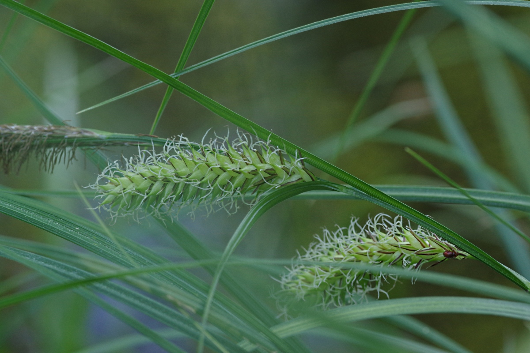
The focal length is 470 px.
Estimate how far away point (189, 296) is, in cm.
7.1
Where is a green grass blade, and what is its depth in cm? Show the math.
Location: (374, 78)
Opposite edges: (331, 159), (413, 8)
Size in pixels = sqrt((413 - 331)**2 + (159 - 8)**2) = 172 px
Physical size ~ 4.0 cm
Distance from the camera = focal length * physical size / size in pixels = 470 * 4.0 / 172 = 10.9 cm
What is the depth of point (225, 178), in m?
0.071
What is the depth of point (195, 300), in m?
0.073
